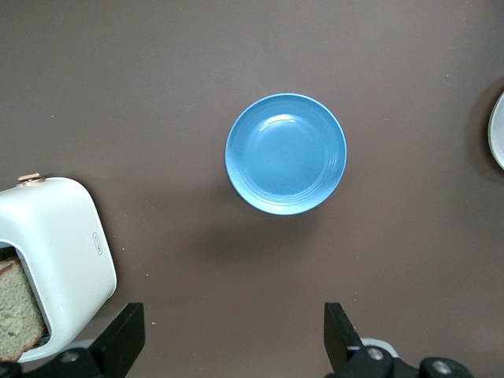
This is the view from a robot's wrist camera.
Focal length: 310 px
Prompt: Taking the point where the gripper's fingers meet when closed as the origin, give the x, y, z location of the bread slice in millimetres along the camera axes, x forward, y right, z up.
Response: [205, -274, -95]

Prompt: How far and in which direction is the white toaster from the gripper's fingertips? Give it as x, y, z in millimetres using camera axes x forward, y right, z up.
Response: [236, -260, 24]

